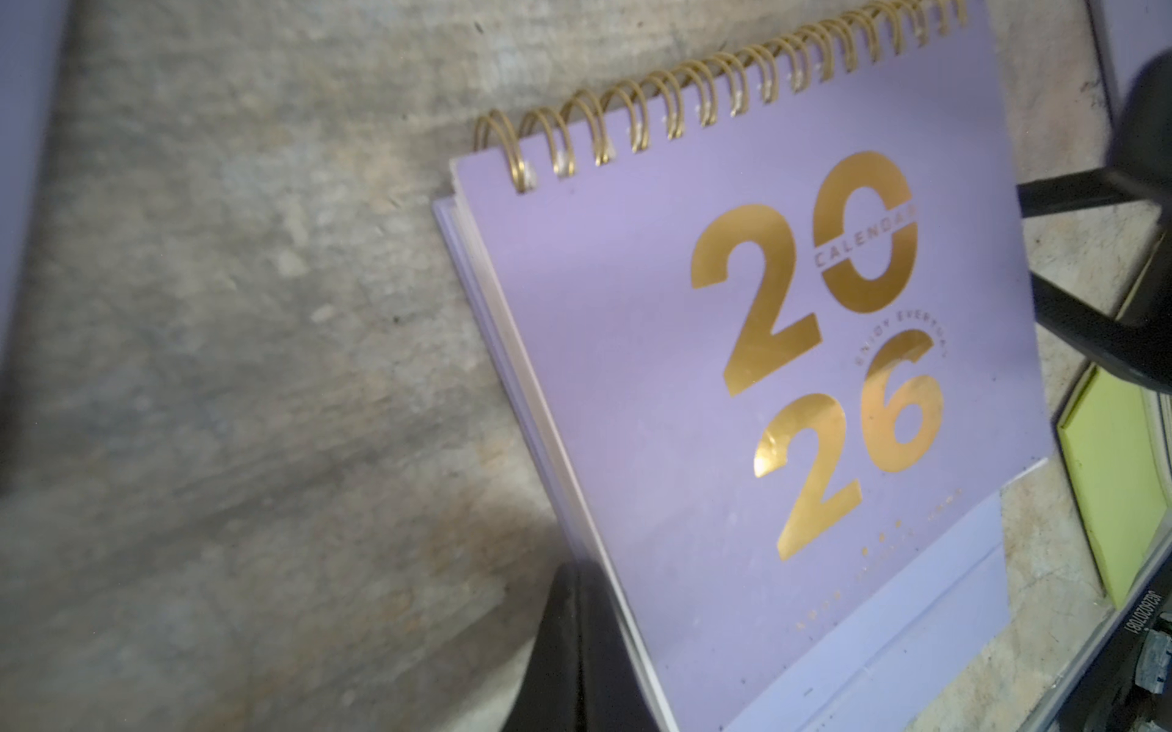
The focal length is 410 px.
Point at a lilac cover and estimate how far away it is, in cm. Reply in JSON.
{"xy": [629, 339], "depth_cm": 7.9}
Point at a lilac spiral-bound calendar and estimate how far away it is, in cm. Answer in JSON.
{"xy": [738, 255], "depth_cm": 8.7}
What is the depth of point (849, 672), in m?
0.131
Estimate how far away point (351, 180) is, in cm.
7.2
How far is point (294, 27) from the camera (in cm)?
6.7
